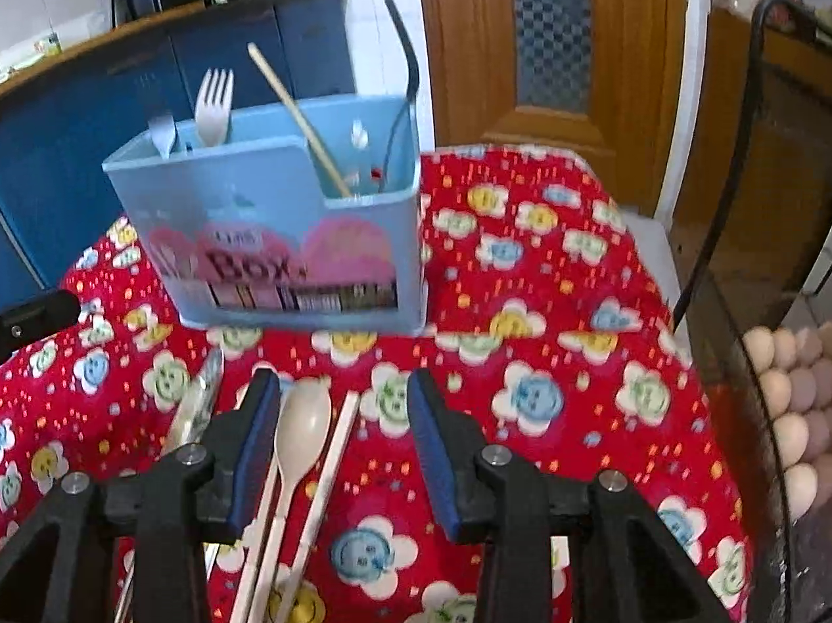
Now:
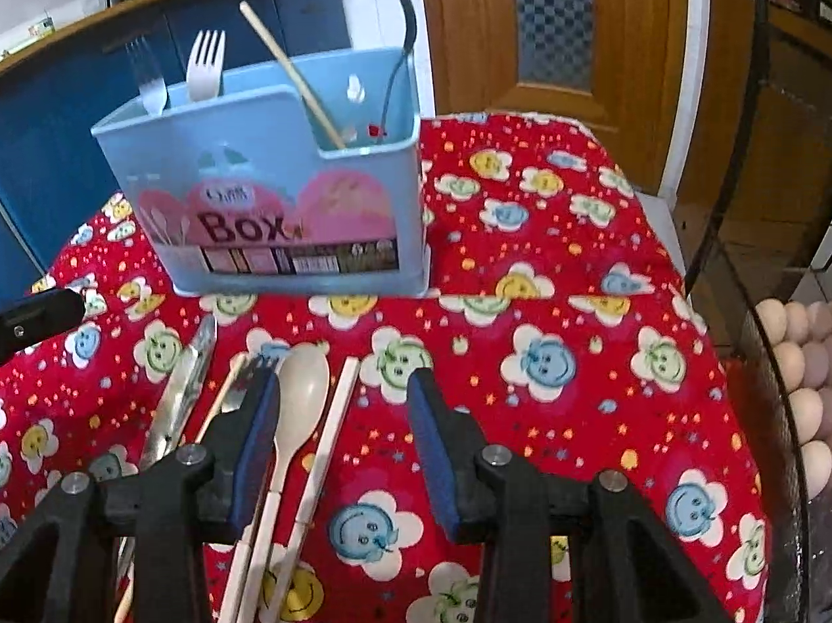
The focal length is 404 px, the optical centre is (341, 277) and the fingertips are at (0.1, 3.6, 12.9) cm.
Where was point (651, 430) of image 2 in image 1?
[634, 461]
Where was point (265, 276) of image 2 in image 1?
[270, 312]
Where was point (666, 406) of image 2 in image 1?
[648, 438]
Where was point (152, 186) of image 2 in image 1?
[162, 224]
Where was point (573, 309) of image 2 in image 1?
[562, 347]
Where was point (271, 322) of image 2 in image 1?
[276, 357]
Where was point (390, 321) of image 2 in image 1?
[388, 358]
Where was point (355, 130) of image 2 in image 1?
[358, 172]
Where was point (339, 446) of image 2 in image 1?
[340, 475]
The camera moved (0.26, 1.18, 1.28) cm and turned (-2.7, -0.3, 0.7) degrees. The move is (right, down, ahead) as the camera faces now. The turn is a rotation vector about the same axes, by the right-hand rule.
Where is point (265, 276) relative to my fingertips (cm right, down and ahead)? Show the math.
In image 1: (270, 312)
Lens distortion: small
With the camera's turn undone = (270, 312) rotated by (2.7, 0.3, -0.7) degrees = (273, 294)
Disparity in y = 294 - 276 = 18 px
Pixels from centre = 294 - 277 = 17 px
Depth = (focal length * move down - pixels from centre * move ahead) / disparity = (404 * 1.18 - 17 * 1.28) / 18 = (476.72 - 21.76) / 18 = 454.96 / 18 = 25.3 cm
Right of the camera = (x - centre x) * depth / focal length = (265 - 341) * 25.3 / 404 = -4.8 cm
Down from the camera = (y - centre y) * depth / focal length = (276 - 277) * 25.3 / 404 = -0.1 cm
From the fingertips = (right, down, depth) - fingertips = (-4.8, -0.1, 25.3) - (0.1, 3.6, 12.9) = (-4.9, -3.7, 12.4) cm
Is that point where the fingertips would close? no
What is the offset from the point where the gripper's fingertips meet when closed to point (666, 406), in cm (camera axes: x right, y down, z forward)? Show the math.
In image 1: (648, 438)
Lens distortion: too large to triangulate
Depth ≈ 14.4 cm
Right of the camera ≈ 16.1 cm
Down from the camera ≈ 6.4 cm
From the fingertips = (right, down, depth) - fingertips = (16.1, 6.4, 14.4) - (0.1, 3.6, 12.9) = (16.0, 2.8, 1.5) cm
Is that point where the fingertips would close? no
